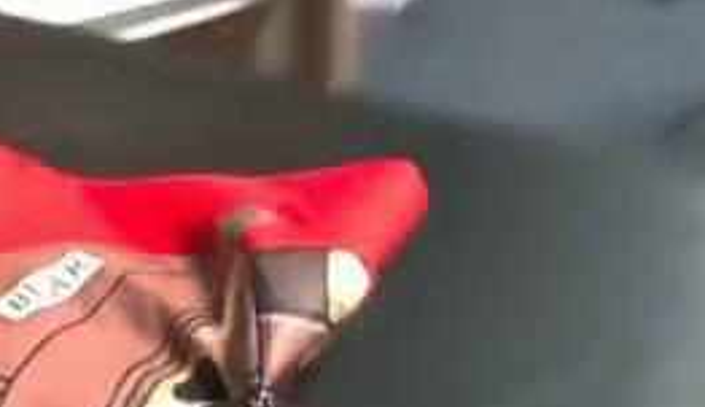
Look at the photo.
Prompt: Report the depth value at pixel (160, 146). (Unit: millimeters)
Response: 470

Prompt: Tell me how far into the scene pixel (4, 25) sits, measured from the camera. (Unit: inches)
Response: 26.0

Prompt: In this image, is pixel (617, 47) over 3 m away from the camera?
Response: Yes

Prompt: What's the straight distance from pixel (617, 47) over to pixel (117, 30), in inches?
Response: 142.5

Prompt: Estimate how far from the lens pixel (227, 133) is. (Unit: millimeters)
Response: 496

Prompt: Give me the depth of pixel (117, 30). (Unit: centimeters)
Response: 85.0

